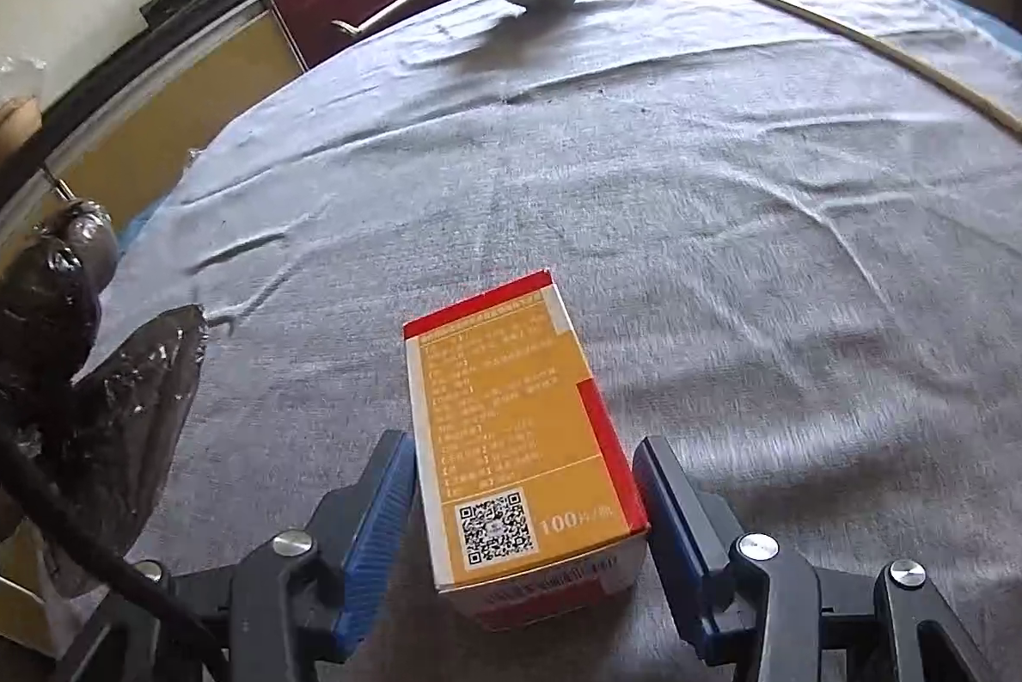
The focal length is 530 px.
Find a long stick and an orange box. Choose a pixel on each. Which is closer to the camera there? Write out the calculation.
Long stick: at (852, 33), depth ≈ 29.0 cm
Orange box: at (518, 436), depth ≈ 11.7 cm
Compare the depths: 11.7 < 29.0
Closer: orange box
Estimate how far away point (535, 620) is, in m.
0.117
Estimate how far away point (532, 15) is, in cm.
48.0
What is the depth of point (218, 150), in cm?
52.0
